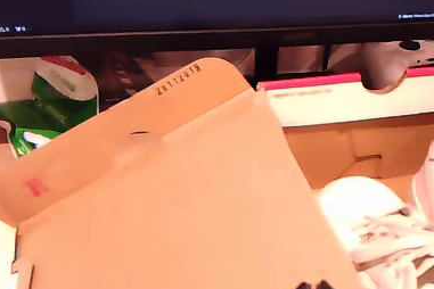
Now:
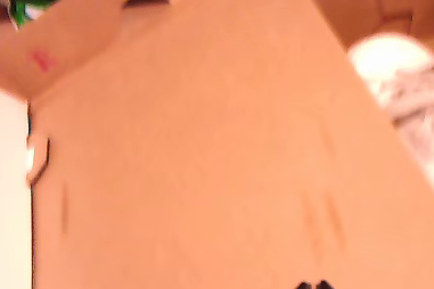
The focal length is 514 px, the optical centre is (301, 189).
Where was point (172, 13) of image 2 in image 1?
[163, 150]
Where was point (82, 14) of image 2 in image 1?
[80, 148]
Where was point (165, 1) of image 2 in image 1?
[158, 139]
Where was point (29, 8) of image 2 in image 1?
[27, 132]
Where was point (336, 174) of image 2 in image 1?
out of view
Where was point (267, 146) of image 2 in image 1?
[243, 288]
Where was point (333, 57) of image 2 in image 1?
[307, 207]
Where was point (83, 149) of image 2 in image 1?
[66, 277]
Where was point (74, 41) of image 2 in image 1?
[69, 171]
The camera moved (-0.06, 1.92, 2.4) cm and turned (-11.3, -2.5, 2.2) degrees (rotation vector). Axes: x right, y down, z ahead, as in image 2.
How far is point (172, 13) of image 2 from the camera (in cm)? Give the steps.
In image 1: (163, 150)
Lens distortion: small
Corrected for the turn = (163, 150) rotated by (11.3, 2.5, -2.2) degrees = (179, 51)
Disparity in y = 51 - 13 = 38 px
Pixels from centre = 51 - 189 = -138 px
Depth = (focal length * move down - pixels from centre * move ahead) / disparity = (514 * 1.92 - (-138) * 2.4) / 38 = (986.88 - (-331.2)) / 38 = 1318.08 / 38 = 34.7 cm
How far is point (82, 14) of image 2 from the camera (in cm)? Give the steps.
In image 1: (80, 148)
Lens distortion: small
Corrected for the turn = (80, 148) rotated by (11.3, 2.5, -2.2) degrees = (96, 53)
Disparity in y = 53 - 14 = 39 px
Pixels from centre = 53 - 189 = -136 px
Depth = (focal length * move down - pixels from centre * move ahead) / disparity = (514 * 1.92 - (-136) * 2.4) / 39 = (986.88 - (-326.4)) / 39 = 1313.28 / 39 = 33.7 cm
